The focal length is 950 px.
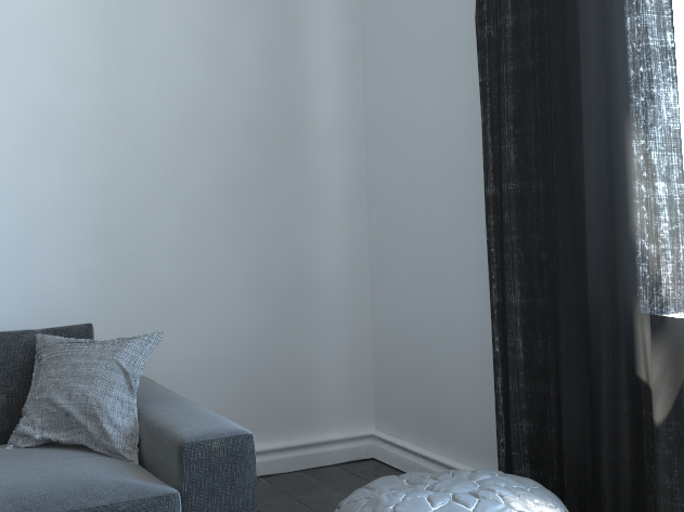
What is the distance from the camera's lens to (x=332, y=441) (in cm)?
411

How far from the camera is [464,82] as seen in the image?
351 centimetres

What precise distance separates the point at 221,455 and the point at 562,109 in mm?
1407

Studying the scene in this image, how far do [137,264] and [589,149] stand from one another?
70.5 inches

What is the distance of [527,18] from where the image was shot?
298 cm

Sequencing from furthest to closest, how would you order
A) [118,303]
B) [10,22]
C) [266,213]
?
[266,213]
[118,303]
[10,22]

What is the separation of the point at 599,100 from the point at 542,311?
2.24 feet

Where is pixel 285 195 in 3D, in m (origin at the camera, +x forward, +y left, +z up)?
(3.98, 0.24, 0.25)

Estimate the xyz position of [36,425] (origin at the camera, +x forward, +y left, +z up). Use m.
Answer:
(2.94, 0.94, -0.52)

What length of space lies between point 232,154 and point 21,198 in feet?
2.85

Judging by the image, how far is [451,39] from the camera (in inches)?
140

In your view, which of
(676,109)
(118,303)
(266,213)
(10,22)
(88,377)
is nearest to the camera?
(676,109)

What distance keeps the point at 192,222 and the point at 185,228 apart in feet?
0.12

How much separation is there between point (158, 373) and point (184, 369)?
11 cm

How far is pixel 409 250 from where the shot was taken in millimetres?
3907

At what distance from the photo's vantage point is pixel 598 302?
278 cm

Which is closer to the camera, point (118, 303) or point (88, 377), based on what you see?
point (88, 377)

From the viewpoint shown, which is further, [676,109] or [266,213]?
[266,213]

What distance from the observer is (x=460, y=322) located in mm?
3638

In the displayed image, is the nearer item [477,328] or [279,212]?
[477,328]

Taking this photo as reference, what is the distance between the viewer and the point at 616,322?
9.08 ft

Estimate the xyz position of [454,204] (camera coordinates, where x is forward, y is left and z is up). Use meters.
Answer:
(3.62, -0.42, 0.20)

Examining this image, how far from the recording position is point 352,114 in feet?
13.5
